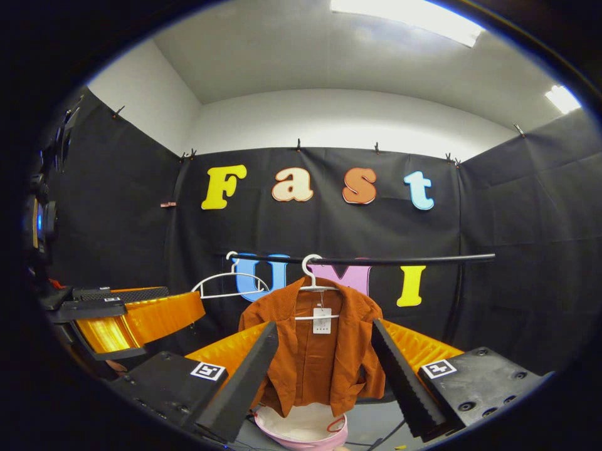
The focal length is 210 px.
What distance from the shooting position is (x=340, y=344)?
1.491 feet

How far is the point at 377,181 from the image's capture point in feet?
3.61

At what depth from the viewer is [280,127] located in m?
1.58

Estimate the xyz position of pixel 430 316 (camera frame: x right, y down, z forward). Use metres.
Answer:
(0.758, 0.618, 0.884)

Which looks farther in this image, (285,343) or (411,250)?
(411,250)

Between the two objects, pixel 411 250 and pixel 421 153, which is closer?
pixel 411 250

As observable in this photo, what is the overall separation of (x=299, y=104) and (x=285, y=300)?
1982mm

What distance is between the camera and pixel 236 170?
1.16m

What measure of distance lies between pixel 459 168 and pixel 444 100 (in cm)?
145.0

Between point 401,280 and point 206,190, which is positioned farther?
point 206,190

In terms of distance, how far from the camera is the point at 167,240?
104.1cm

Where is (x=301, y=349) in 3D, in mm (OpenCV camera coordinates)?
(-8, 417, 486)

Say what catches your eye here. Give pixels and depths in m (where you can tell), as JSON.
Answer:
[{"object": "rust-orange jacket", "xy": [321, 351], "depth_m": 0.477}, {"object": "white hanger", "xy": [313, 285]}, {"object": "small tag", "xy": [322, 324], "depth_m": 0.498}, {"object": "black rail", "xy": [421, 260], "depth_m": 0.353}, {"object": "bare hanger", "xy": [227, 285]}]

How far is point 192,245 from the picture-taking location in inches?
42.86

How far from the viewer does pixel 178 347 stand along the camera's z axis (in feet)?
2.82

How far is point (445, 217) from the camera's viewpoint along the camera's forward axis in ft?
3.33

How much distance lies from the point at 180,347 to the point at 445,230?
1.91 meters

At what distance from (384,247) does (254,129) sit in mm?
1560
